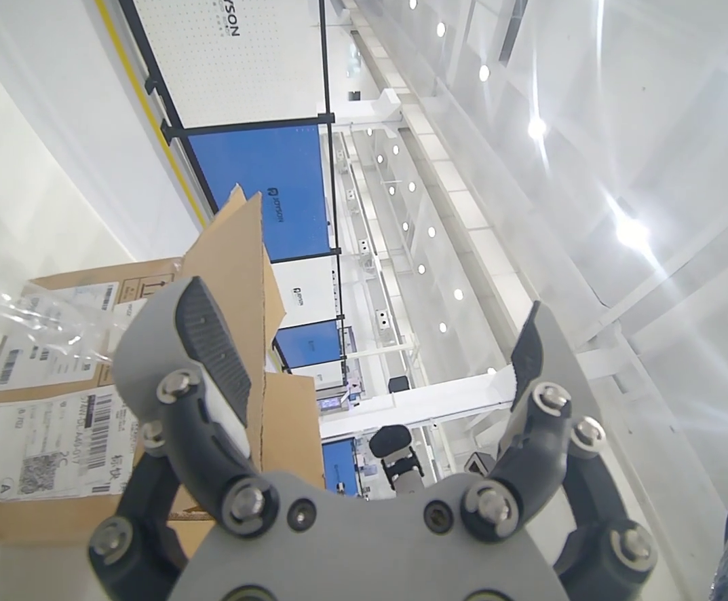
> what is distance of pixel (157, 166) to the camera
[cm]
198.9 cm
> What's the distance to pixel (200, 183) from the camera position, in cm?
243.1 cm
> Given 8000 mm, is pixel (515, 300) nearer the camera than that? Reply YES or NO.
YES
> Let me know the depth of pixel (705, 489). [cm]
313.1 cm
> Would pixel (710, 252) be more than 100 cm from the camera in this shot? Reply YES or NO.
YES
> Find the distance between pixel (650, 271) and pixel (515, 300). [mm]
1778 mm
